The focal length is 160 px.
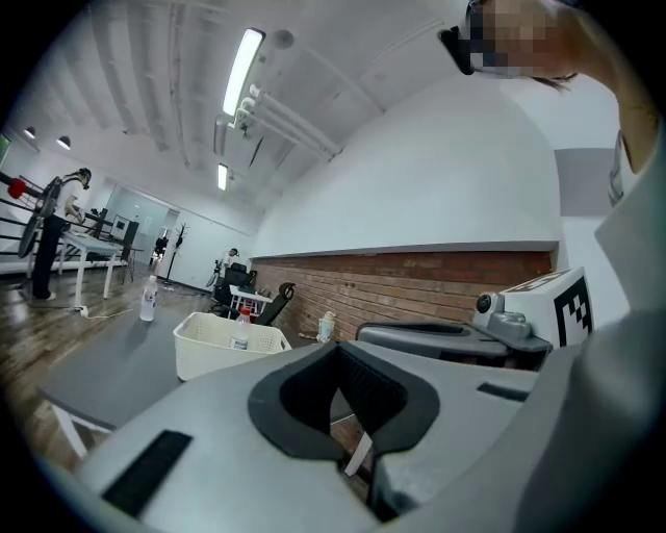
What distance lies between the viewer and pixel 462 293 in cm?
59.2

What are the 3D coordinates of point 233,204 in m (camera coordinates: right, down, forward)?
(-3.213, -1.930, 4.400)

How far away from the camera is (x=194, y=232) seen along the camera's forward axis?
3.713m

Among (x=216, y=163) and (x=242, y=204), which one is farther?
(x=242, y=204)

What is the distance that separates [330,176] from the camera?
1759 millimetres

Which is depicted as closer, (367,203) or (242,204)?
(367,203)

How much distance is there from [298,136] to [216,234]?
4.054 metres

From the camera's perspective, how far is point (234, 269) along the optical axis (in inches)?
124.60

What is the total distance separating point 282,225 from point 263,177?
5.609 feet

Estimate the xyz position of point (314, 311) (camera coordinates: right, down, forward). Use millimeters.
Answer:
(-170, 428, 1384)

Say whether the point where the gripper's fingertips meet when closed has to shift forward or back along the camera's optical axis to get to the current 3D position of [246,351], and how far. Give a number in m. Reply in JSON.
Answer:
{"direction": "forward", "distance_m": 0.266}

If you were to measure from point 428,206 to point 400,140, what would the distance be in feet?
2.483

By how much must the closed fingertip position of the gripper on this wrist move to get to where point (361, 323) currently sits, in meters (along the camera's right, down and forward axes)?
(0.172, 0.326, 0.862)

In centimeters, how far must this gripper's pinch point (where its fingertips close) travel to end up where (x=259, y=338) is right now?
66.1

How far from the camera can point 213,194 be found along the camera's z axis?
13.069 feet

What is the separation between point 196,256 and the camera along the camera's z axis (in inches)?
149.07

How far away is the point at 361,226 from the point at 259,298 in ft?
6.115

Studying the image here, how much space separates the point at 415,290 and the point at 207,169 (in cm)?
590.4

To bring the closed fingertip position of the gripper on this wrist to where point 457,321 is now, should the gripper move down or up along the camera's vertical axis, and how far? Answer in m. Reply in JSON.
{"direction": "down", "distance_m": 0.199}

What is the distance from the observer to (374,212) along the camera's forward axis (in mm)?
998

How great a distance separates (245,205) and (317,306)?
486.0 cm

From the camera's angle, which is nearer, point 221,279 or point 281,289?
point 281,289

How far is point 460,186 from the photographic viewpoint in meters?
0.589

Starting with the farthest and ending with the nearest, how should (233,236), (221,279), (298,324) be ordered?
1. (233,236)
2. (221,279)
3. (298,324)

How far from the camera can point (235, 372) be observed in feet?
0.204

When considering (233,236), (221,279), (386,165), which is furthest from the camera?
(233,236)

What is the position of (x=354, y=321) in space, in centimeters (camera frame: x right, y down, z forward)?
(13.9, 38.2, 102.1)
